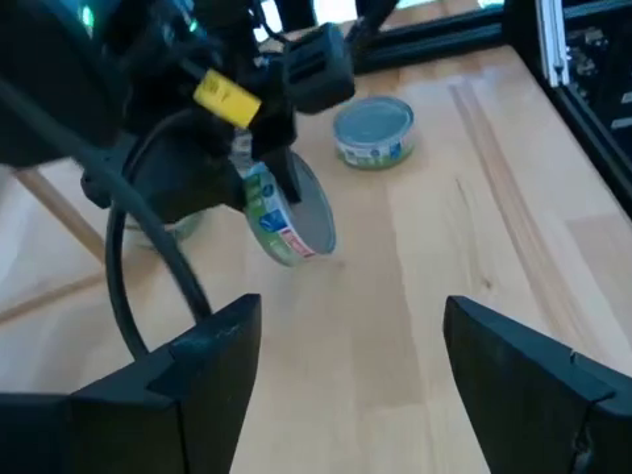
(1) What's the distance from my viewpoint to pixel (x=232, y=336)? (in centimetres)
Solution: 7.9
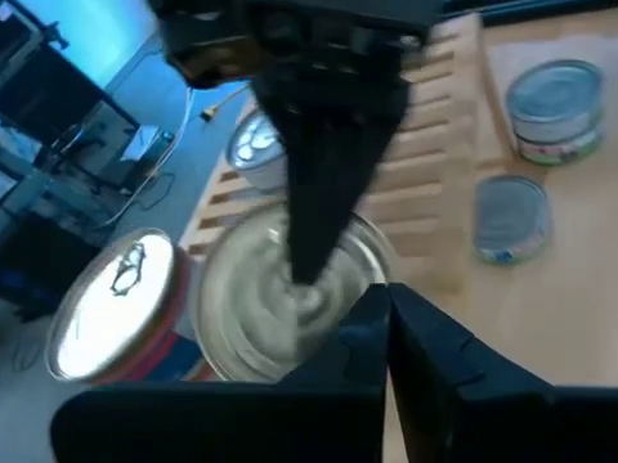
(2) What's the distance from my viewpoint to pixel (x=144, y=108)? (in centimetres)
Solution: 379.3
